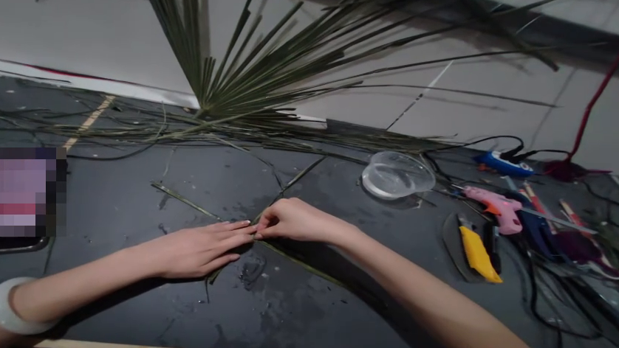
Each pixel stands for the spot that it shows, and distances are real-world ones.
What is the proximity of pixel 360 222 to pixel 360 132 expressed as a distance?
0.303m

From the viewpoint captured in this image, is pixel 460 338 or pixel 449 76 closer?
pixel 460 338

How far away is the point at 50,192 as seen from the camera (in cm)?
24.6

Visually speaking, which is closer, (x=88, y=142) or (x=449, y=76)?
(x=88, y=142)

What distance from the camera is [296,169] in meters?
0.449

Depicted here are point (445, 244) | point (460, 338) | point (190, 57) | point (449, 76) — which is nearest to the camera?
point (460, 338)

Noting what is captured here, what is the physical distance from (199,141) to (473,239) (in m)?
0.527

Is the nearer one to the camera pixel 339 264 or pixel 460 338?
pixel 460 338

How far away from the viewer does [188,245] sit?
221mm

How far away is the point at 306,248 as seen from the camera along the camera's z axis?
12.74 inches

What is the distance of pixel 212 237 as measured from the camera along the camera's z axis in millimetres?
249

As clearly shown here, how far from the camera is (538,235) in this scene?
0.557m

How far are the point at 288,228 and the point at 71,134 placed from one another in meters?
0.413

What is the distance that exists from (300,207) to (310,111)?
40.2 centimetres

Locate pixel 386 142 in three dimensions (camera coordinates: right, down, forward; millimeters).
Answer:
(160, -83, 618)

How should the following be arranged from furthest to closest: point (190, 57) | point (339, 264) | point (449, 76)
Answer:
point (449, 76) > point (190, 57) > point (339, 264)

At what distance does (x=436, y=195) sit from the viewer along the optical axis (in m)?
0.550

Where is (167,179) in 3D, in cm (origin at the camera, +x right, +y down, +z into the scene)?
(-21.7, 0.7, 32.9)

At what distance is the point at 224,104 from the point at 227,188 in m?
0.227

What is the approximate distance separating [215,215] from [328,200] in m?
0.199

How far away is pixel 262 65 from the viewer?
1.440ft

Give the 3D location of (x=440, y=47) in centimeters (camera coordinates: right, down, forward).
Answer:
(20.3, -26.8, 53.9)

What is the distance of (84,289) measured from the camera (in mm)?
146
